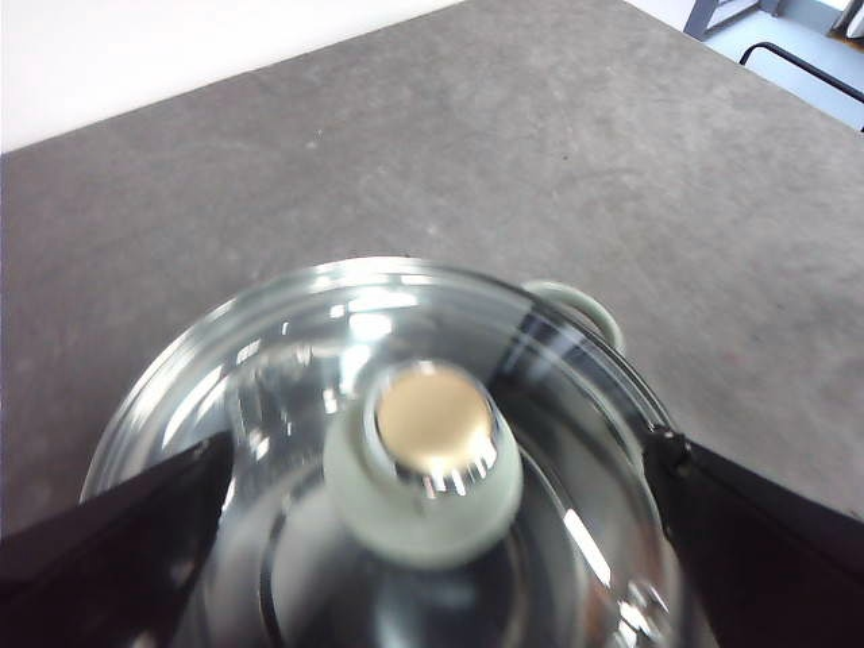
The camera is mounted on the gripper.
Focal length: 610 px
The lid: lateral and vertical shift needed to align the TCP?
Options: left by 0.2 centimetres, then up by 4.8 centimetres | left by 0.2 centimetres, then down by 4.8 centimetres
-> left by 0.2 centimetres, then down by 4.8 centimetres
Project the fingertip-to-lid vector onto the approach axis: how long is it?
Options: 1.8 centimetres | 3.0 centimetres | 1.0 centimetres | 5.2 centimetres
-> 5.2 centimetres
